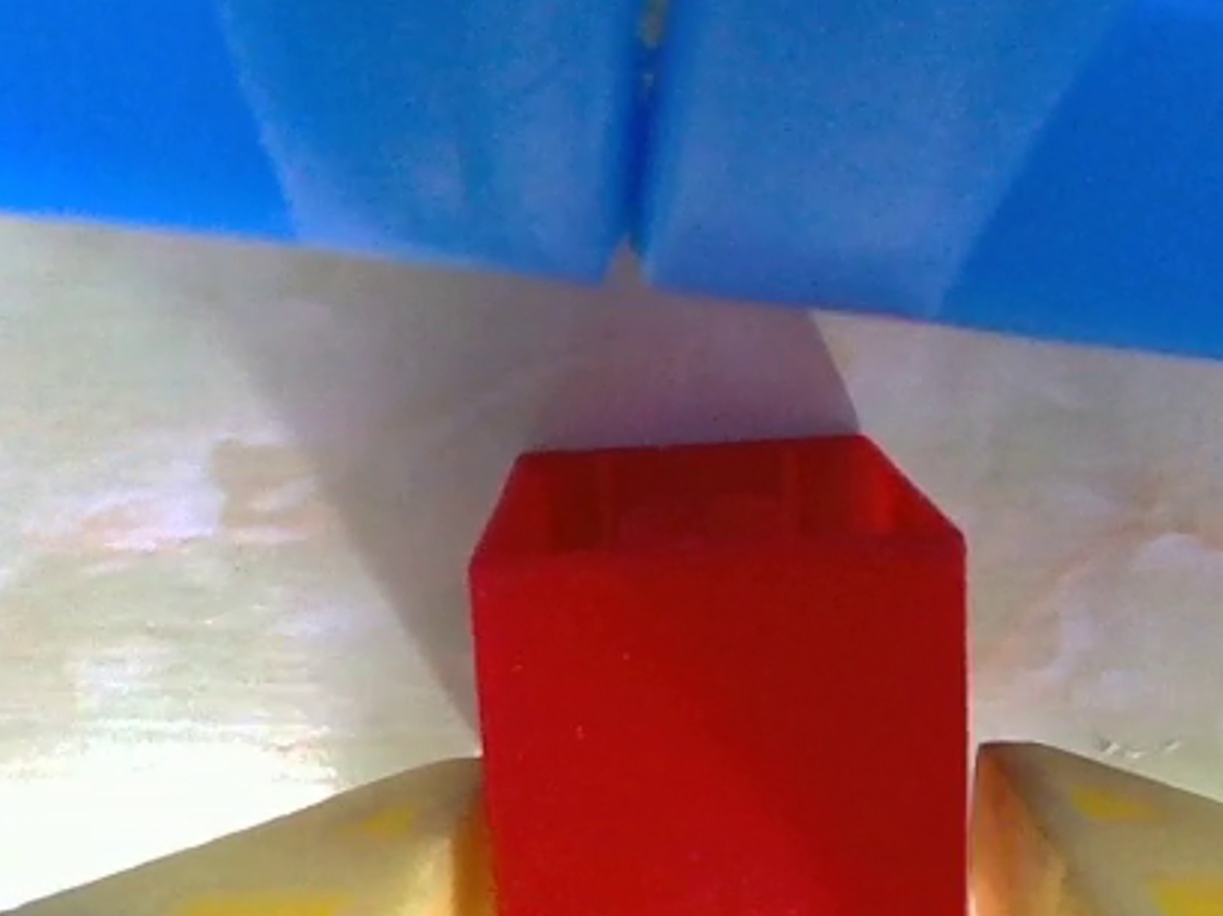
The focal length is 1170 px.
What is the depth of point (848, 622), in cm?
7.3
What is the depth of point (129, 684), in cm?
10.3
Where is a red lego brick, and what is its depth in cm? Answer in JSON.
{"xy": [723, 631], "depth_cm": 7.2}
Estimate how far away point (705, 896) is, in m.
0.074
